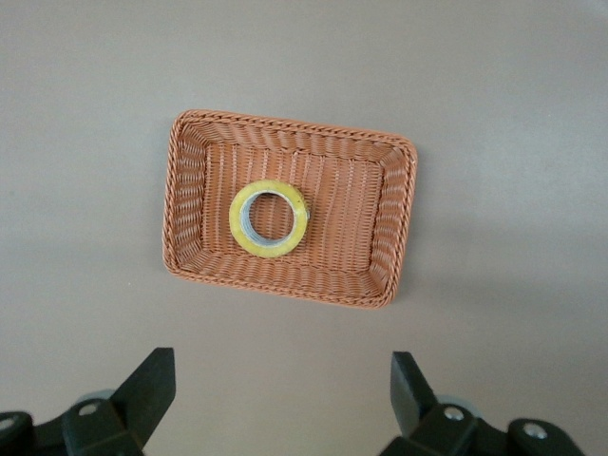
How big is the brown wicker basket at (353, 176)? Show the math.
Actual size ~ 34.5 cm
Edge pixels: (166, 192), (407, 224)
Size in pixels = sqrt((407 - 166)**2 + (224 - 192)**2) = 243 px
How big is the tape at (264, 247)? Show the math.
Actual size ~ 11.7 cm
Edge pixels: (230, 206), (305, 230)
Size in pixels = sqrt((305 - 230)**2 + (230 - 206)**2) = 79 px
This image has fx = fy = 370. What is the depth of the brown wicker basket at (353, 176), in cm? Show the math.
Depth = focal length * actual size / size in pixels = 370 * 34.5 / 243 = 52.5 cm
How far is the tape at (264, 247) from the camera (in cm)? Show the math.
Depth = focal length * actual size / size in pixels = 370 * 11.7 / 79 = 54.8 cm
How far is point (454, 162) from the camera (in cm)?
55.0
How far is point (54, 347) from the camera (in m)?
0.641
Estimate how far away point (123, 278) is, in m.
0.615
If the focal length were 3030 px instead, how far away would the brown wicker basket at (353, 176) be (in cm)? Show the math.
Depth = focal length * actual size / size in pixels = 3030 * 34.5 / 243 = 430.2 cm
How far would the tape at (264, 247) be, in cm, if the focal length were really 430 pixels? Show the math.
Depth = focal length * actual size / size in pixels = 430 * 11.7 / 79 = 63.7 cm
